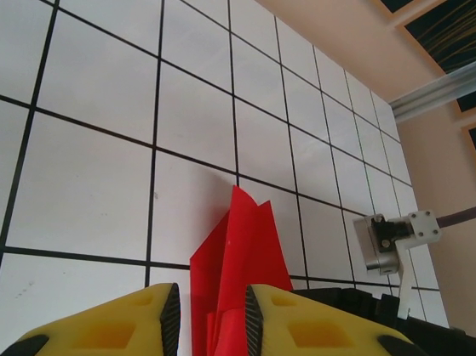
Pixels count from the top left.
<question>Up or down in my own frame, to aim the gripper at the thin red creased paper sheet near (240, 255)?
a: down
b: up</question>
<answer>a: down</answer>
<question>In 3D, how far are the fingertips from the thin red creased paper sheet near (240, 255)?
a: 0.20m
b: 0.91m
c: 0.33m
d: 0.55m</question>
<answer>a: 0.20m</answer>
